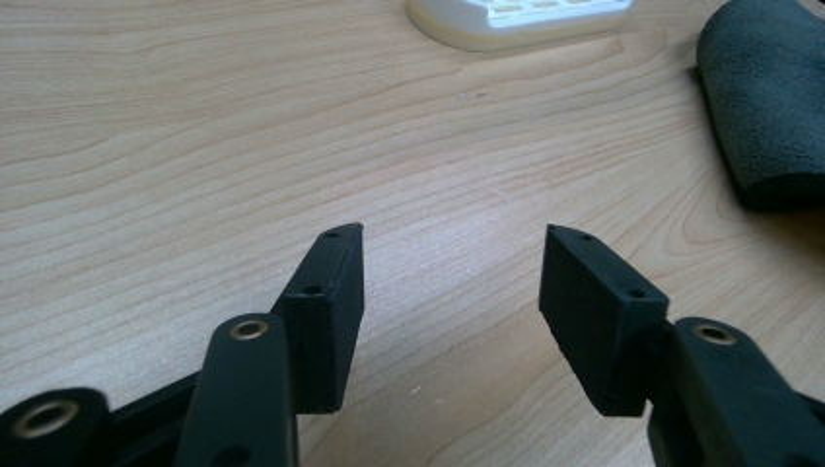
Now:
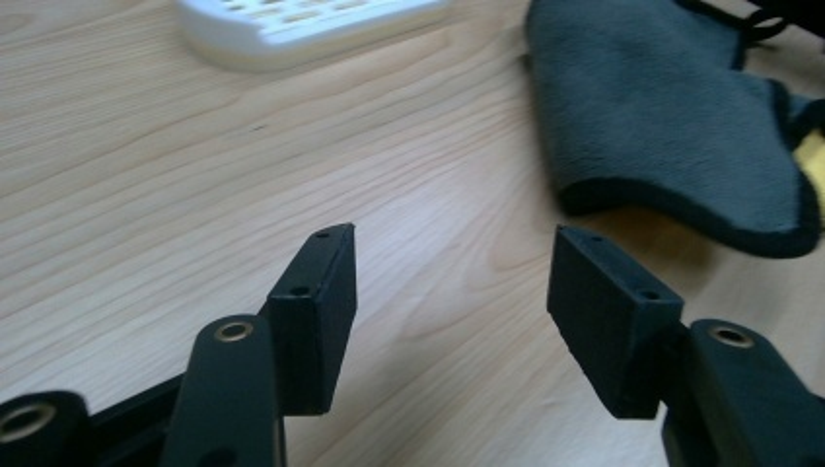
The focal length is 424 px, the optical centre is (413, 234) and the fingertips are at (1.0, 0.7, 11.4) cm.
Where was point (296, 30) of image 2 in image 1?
[507, 19]
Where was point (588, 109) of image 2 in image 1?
[784, 116]
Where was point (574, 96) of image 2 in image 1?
[766, 103]
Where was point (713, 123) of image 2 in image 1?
out of view
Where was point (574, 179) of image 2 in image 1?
[770, 174]
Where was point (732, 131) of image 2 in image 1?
out of view
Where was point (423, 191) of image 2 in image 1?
[620, 168]
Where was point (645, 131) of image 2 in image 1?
out of view
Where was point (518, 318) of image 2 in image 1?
[714, 283]
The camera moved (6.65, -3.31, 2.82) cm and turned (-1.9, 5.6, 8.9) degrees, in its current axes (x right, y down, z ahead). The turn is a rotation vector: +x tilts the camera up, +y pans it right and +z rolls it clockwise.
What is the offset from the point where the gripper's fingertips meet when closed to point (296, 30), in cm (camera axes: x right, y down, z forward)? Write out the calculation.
Match in image 1: (507, 19)
Lens distortion: small
With the camera's turn undone = (507, 19) rotated by (1.9, -5.6, -8.9) degrees = (430, -5)
Shift in x = 430 − 296 = 134 px
Pixels from centre = 430 − 413 = 17 px
Depth = (focal length × move right − pixels from centre × move ahead) ÷ shift = (424 × 6.65 − 17 × 2.82) ÷ 134 = (2819.6 − 47.94) ÷ 134 = 2771.66 ÷ 134 = 20.7 cm
Right of the camera = (x − centre x) × depth ÷ focal length = (296 − 413) × 20.7 ÷ 424 = -5.7 cm
Down from the camera = (y − centre y) × depth ÷ focal length = (30 − 234) × 20.7 ÷ 424 = -10.0 cm
Offset = (right, down, depth) − fingertips = (-5.7, -10.0, 20.7) − (1.0, 0.7, 11.4) = (-6.7, -10.7, 9.3) cm
Between the fingers? no
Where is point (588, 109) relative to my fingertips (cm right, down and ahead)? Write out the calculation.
Match in image 1: (784, 116)
Lens distortion: small
With the camera's turn undone = (784, 116) rotated by (1.9, -5.6, -8.9) degrees = (699, 60)
Shift in x = 699 − 588 = 111 px
Pixels from centre = 699 − 413 = 286 px
Depth = (focal length × move right − pixels from centre × move ahead) ÷ shift = (424 × 6.65 − 286 × 2.82) ÷ 111 = (2819.6 − 806.52) ÷ 111 = 2013.08 ÷ 111 = 18.1 cm
Right of the camera = (x − centre x) × depth ÷ focal length = (588 − 413) × 18.1 ÷ 424 = 7.5 cm
Down from the camera = (y − centre y) × depth ÷ focal length = (109 − 234) × 18.1 ÷ 424 = -5.3 cm
Offset = (right, down, depth) − fingertips = (7.5, -5.3, 18.1) − (1.0, 0.7, 11.4) = (6.5, -6.0, 6.7) cm
Between the fingers? no
